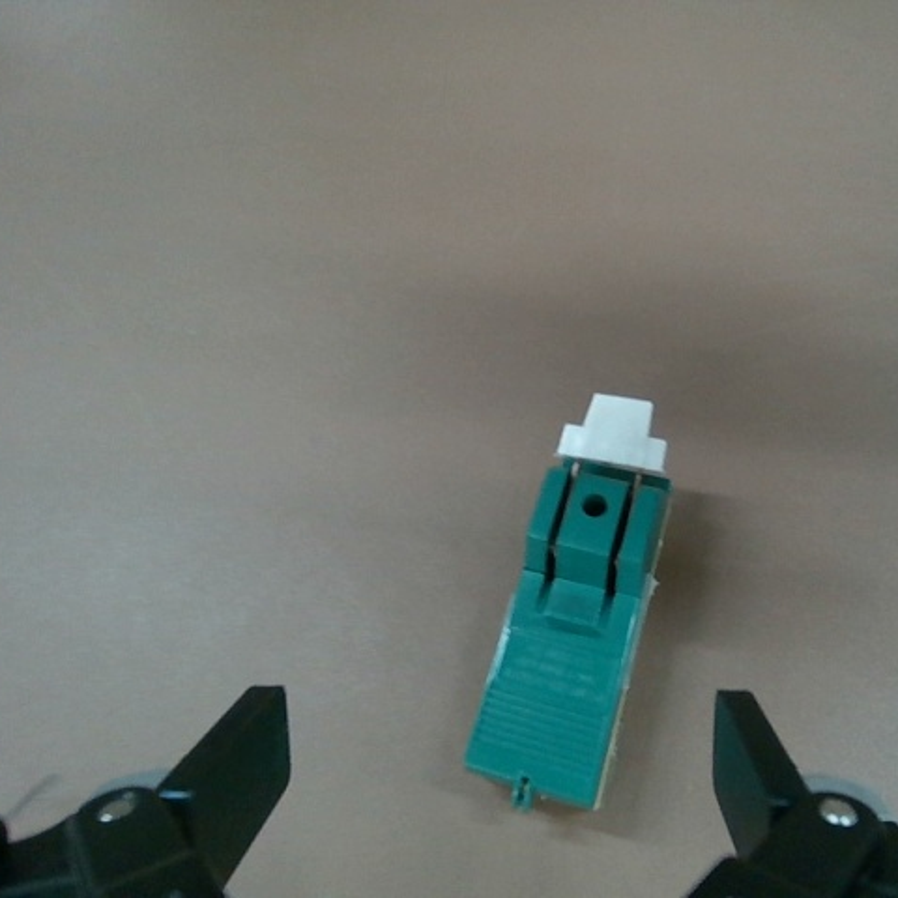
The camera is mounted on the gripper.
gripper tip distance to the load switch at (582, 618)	3 inches
